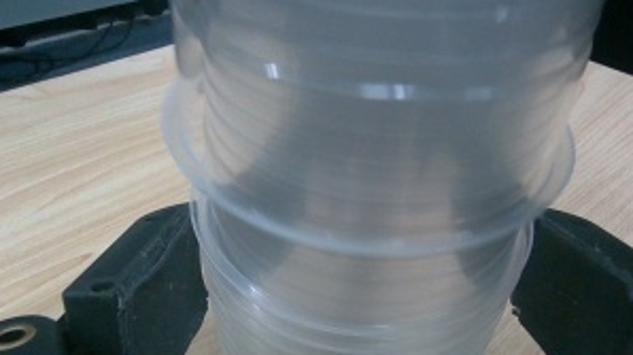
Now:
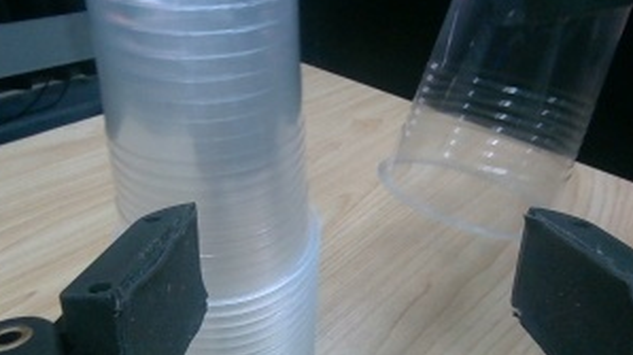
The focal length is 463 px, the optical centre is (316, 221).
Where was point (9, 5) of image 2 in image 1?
out of view
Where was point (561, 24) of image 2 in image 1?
out of view
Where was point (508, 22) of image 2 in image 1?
moved
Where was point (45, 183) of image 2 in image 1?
[105, 122]
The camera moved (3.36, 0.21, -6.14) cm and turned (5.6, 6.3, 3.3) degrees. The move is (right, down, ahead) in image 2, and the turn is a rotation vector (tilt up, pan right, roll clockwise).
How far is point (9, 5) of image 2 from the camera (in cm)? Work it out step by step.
Same point in image 1: out of view, so can't triangulate
Depth by eye ≈ 165.4 cm
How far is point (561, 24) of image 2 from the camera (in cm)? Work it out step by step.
Same point in image 1: out of view, so can't triangulate
Depth by eye ≈ 12.7 cm
